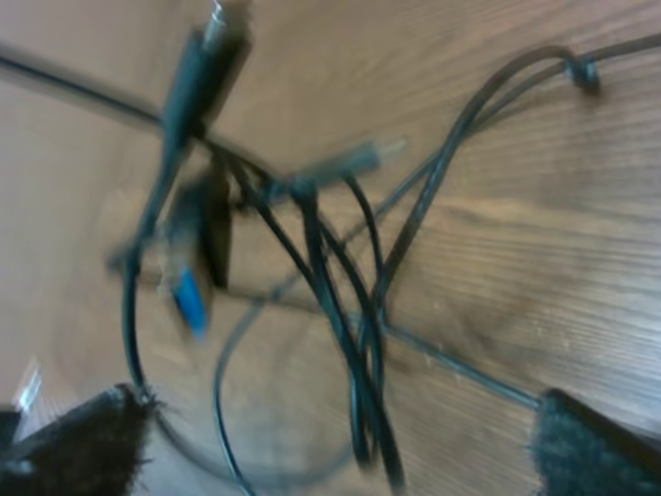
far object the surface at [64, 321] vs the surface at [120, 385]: The surface at [64, 321].
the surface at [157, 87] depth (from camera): 0.762 m.
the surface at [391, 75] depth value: 0.334 m.
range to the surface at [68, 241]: 0.775 m.
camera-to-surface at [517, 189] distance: 0.233 m.
